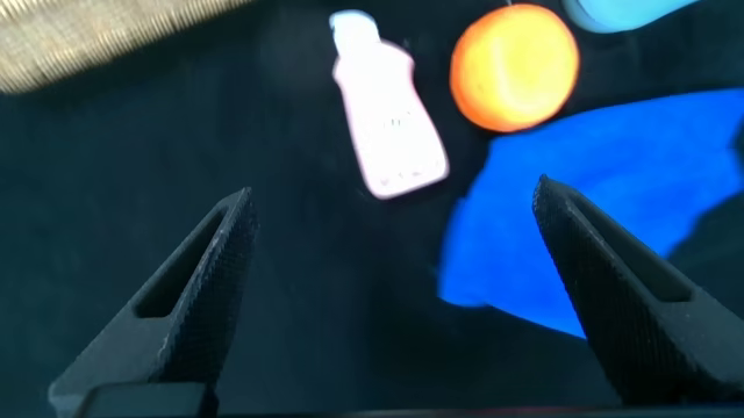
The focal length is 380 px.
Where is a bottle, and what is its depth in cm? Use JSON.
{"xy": [401, 156], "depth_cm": 23.0}
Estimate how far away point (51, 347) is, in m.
0.242
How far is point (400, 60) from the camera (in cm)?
23.0
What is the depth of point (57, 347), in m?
0.243
